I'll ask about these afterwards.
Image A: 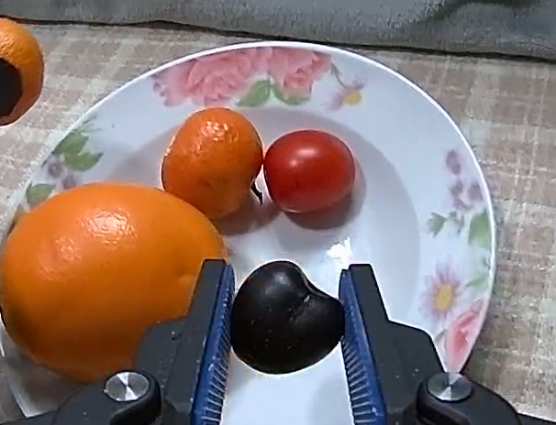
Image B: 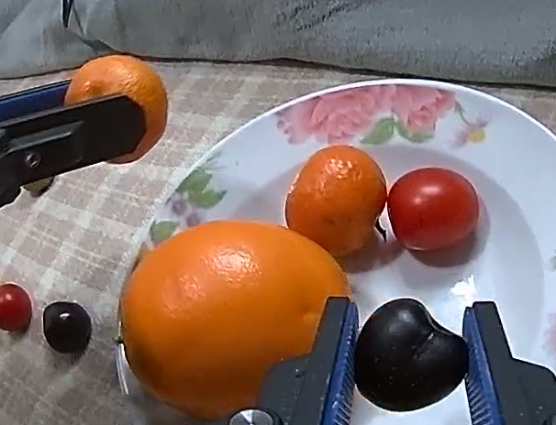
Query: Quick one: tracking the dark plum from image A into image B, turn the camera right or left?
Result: right
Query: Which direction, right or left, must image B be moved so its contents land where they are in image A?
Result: left
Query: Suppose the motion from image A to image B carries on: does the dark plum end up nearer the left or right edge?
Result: right
